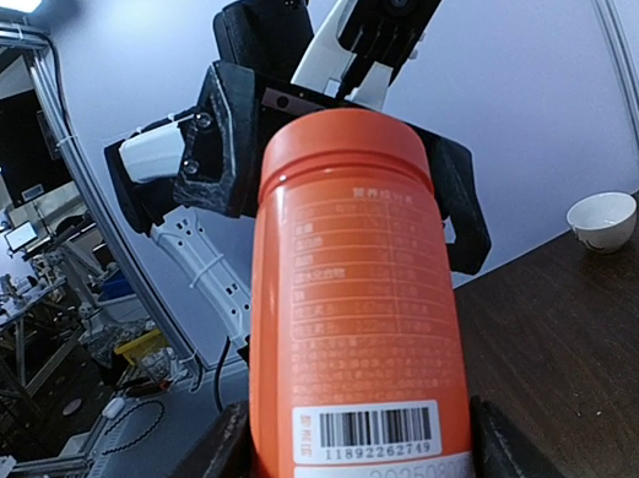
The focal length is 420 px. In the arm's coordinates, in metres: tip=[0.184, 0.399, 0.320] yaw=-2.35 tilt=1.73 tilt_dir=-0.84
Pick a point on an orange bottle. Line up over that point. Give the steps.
Orange bottle: at (359, 389)
Spot straight below the gripper: (363, 424)
Offset right in the image ~ 0.009 m
Offset up in the image ~ -0.016 m (measured parallel to the ground, though from here the point appears above the landing spot)
Image right, in the arm's axes = (cos(yaw), sin(yaw)) = (cos(-2.35), sin(-2.35)) = (-0.703, -0.711)
Image up, in the arm's axes = (-sin(yaw), cos(yaw)) = (0.711, -0.703)
Move = offset right * image right + offset up * image up = 0.009 * (-0.703, -0.711) + (-0.016) * (0.711, -0.703) = (-0.018, 0.005) m
Target = tip + move = (0.184, 0.399) + (-0.018, 0.005) = (0.166, 0.404) m
Distance to move = sqrt((-0.018)**2 + 0.005**2) = 0.019 m
Lined up already (within 0.02 m)? 0.019 < 0.02, so yes
